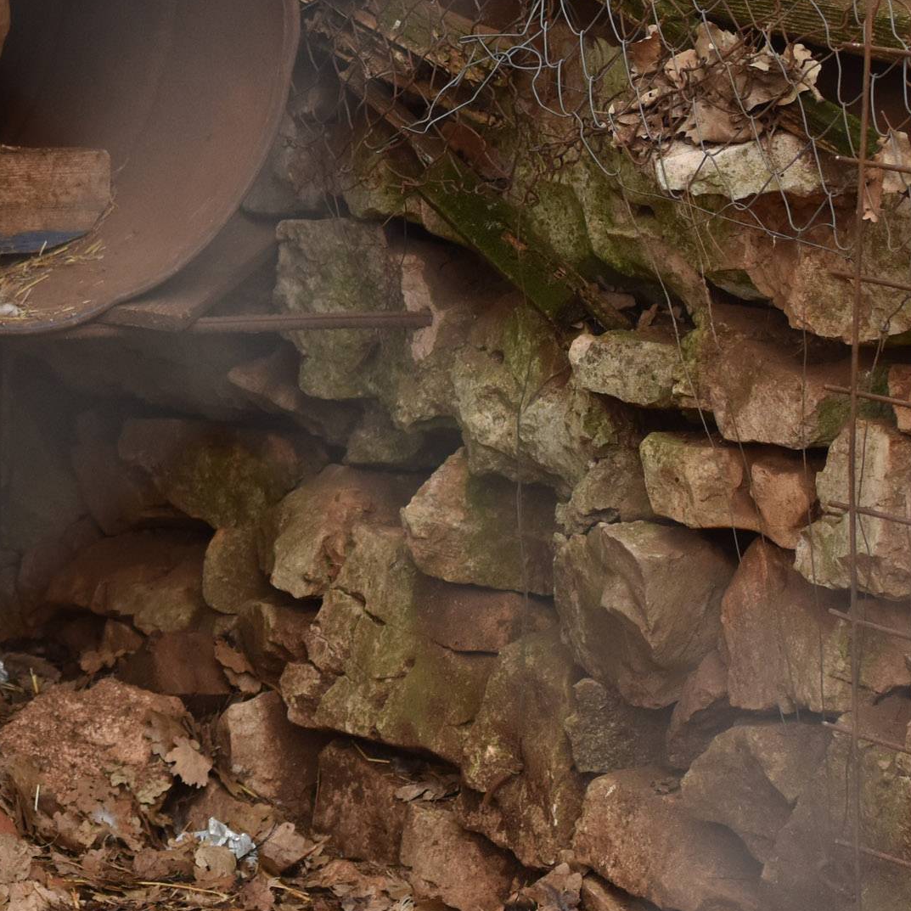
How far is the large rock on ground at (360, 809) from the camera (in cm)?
436.3
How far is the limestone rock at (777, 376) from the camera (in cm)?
363.3
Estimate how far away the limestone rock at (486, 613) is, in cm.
423.8
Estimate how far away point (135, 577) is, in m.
5.027
